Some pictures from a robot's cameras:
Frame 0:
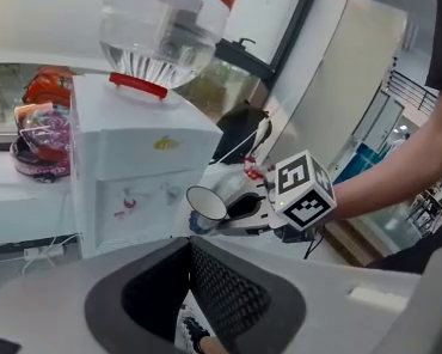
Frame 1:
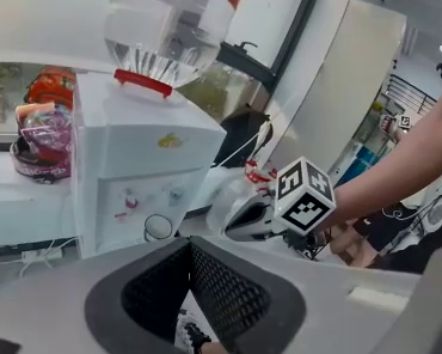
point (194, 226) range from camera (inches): 50
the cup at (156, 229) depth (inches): 21
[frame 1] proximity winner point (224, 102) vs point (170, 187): point (170, 187)
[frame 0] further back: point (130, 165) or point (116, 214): point (116, 214)
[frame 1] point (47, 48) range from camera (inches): 15
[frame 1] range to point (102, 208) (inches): 13
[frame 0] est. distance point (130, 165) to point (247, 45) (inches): 44
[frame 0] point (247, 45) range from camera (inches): 38
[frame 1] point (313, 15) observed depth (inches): 39
